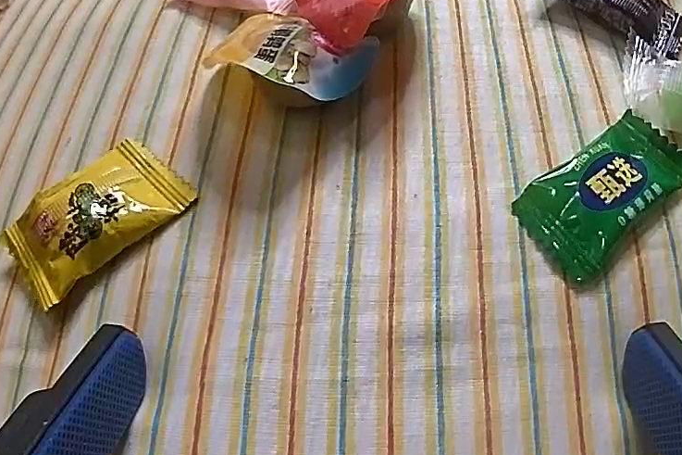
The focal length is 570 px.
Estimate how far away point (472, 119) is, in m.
0.144
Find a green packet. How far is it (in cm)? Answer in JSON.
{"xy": [577, 211], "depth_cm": 12.1}
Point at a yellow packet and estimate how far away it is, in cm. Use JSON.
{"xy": [125, 195], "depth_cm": 12.4}
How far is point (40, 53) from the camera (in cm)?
16.3
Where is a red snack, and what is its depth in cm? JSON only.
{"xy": [341, 2], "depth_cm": 14.0}
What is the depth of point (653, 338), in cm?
9.5
